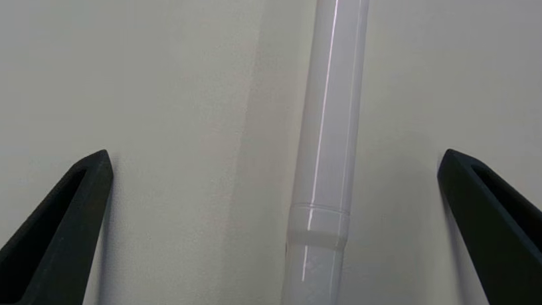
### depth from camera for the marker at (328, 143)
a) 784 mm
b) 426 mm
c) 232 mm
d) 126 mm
d) 126 mm

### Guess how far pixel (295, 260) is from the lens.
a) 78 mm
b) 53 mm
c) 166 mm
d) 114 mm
d) 114 mm

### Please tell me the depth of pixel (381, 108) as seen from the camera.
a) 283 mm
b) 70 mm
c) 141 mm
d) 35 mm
c) 141 mm

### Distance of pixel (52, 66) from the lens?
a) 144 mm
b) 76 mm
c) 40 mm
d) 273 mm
a) 144 mm

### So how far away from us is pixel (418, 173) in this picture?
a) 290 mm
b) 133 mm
b) 133 mm

